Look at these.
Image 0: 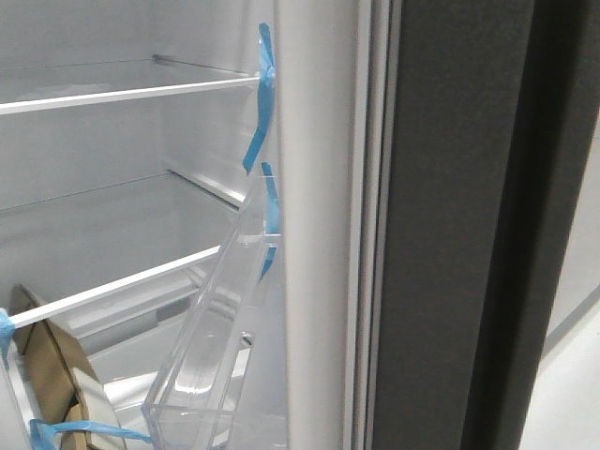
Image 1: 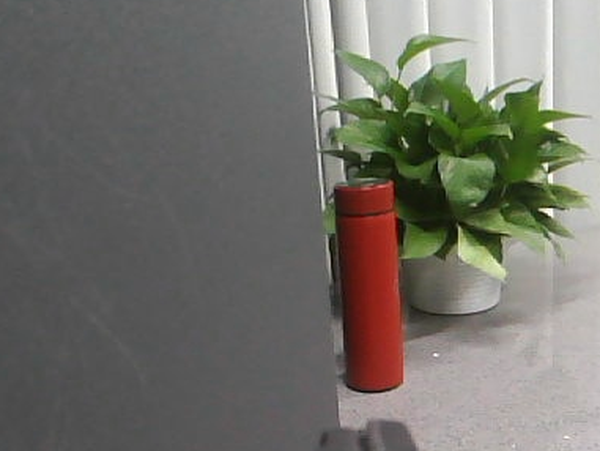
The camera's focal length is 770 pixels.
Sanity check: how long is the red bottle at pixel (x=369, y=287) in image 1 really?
From one end to the other, the red bottle at pixel (x=369, y=287) in image 1 is roughly 22.7 cm.
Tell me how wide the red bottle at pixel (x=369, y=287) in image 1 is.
A grasp on the red bottle at pixel (x=369, y=287) in image 1 requires a jaw opening of about 6.1 cm.
